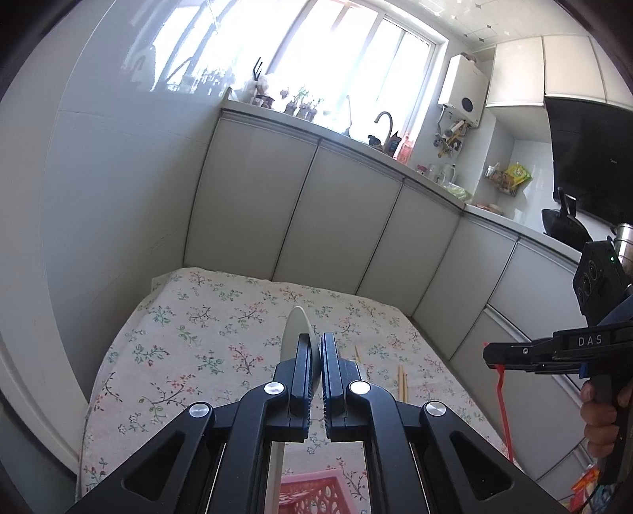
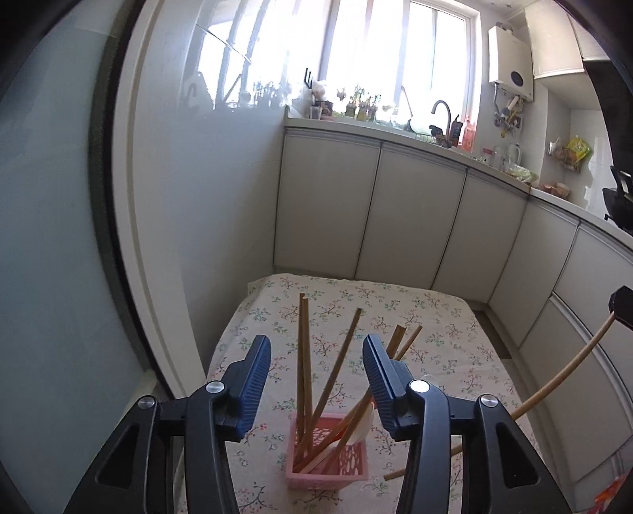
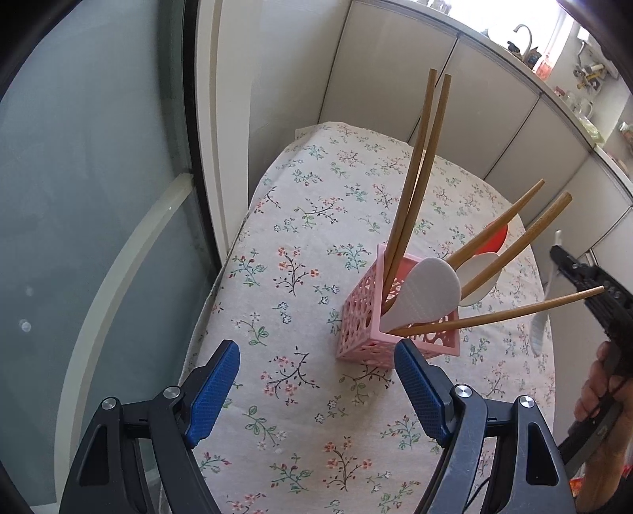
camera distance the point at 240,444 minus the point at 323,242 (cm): -12.5
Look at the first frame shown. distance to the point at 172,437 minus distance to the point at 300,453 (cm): -16.5
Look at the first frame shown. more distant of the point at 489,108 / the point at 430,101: point at 430,101
